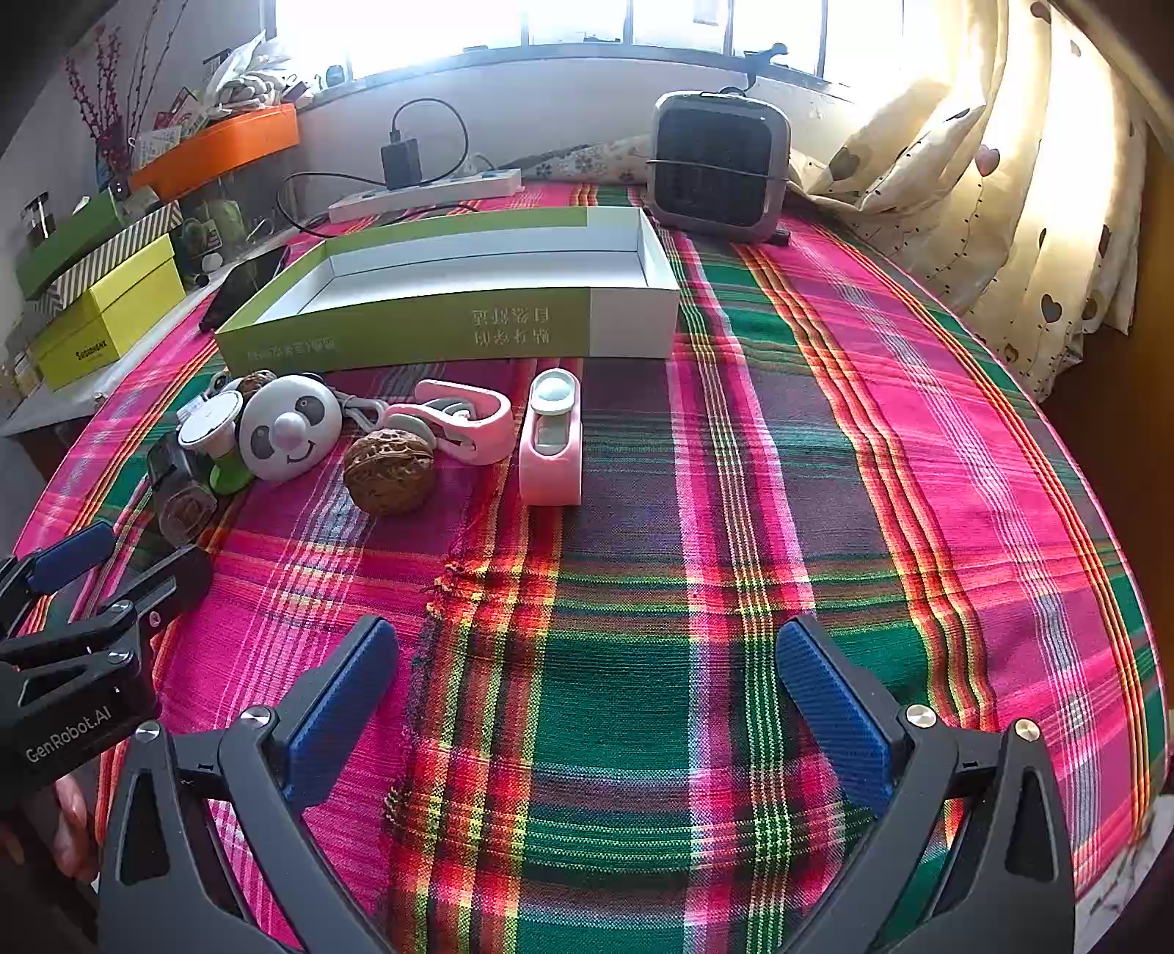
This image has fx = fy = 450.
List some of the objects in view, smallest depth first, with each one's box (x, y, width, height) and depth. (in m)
pink plastic device: [519, 368, 63, 138], 0.132 m
white panda toy: [238, 375, 104, 107], 0.143 m
pink plastic device: [381, 379, 134, 86], 0.143 m
green cardboard box: [216, 207, 463, 167], 0.254 m
black smartphone: [199, 246, 89, 86], 0.313 m
black power adapter: [381, 128, 42, 63], 0.420 m
white power strip: [328, 169, 194, 54], 0.438 m

